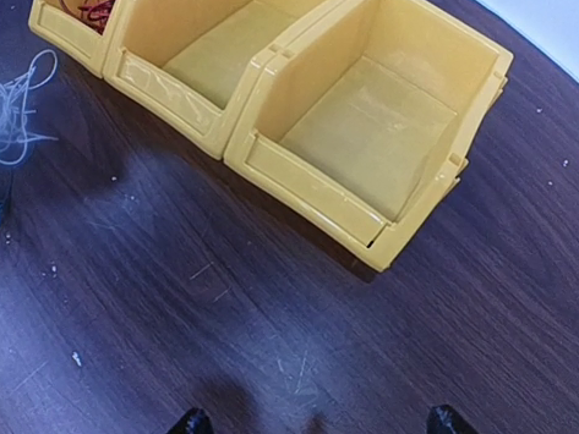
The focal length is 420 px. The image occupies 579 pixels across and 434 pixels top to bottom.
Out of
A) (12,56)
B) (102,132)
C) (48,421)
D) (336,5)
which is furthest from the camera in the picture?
(12,56)

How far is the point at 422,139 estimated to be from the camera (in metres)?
0.31

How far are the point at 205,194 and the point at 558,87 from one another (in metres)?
0.37

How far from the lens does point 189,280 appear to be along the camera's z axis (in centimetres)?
25.0

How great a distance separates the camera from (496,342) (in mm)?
247

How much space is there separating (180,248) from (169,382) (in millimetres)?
84

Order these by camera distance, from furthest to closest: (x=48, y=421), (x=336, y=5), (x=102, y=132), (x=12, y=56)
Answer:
(x=12, y=56)
(x=102, y=132)
(x=336, y=5)
(x=48, y=421)

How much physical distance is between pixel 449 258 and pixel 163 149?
215 mm

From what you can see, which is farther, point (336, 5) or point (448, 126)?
point (448, 126)

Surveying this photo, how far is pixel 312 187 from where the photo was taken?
23.7 centimetres

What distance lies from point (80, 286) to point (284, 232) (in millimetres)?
138

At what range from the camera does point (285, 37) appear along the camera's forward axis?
236mm

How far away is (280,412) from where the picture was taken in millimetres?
222

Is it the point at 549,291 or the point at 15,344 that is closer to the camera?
the point at 15,344

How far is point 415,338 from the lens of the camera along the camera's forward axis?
246mm

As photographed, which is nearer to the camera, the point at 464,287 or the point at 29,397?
the point at 29,397

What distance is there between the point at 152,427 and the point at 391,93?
0.30m

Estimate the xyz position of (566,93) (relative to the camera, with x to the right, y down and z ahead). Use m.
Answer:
(0.291, -0.130, 0.357)

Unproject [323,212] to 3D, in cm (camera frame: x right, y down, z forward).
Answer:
(2.0, -0.3, 23.8)

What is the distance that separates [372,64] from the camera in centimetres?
33.3

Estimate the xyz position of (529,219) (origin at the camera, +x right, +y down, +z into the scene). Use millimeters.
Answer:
(188, 3, 288)

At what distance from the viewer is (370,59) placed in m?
0.33

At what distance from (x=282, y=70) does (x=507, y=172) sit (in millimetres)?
204
